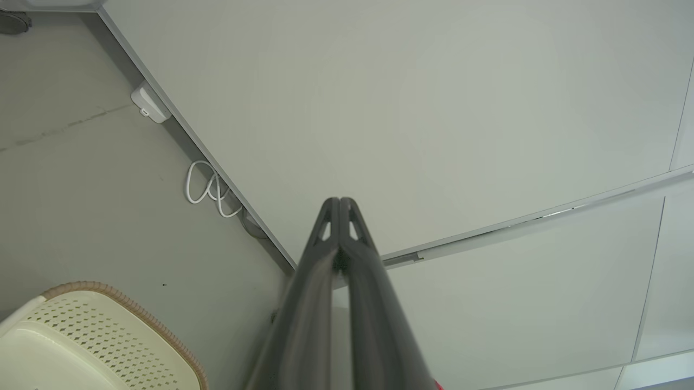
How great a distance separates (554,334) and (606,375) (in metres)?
0.300

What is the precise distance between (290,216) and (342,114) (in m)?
0.364

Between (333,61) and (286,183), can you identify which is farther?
(286,183)

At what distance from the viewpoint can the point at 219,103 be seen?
2.106 ft

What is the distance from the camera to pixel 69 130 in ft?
1.559

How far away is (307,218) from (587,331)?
129.2 cm

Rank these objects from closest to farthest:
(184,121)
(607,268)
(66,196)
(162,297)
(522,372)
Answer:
(66,196) < (162,297) < (184,121) < (607,268) < (522,372)

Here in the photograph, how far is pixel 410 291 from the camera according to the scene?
3.276ft

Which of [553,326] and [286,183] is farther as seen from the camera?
[553,326]

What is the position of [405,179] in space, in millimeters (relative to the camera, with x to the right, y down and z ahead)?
(164, -23, 743)

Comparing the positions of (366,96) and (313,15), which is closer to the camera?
(313,15)

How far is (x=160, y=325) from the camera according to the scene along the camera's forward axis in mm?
377

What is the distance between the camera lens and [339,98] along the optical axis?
629mm

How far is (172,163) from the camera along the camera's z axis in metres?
0.681

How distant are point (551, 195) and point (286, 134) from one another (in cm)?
76.6

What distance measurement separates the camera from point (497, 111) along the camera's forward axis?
63.4cm

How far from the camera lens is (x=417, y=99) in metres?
0.626

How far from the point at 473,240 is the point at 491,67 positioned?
532 mm

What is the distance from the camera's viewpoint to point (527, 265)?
89.5 cm

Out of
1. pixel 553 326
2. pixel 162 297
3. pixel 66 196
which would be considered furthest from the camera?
pixel 553 326

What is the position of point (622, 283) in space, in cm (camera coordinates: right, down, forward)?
(101.2, 35.5, 92.5)

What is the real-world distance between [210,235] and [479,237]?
2.679ft

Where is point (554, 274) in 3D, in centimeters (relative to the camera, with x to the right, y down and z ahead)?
(72.9, 30.8, 91.2)
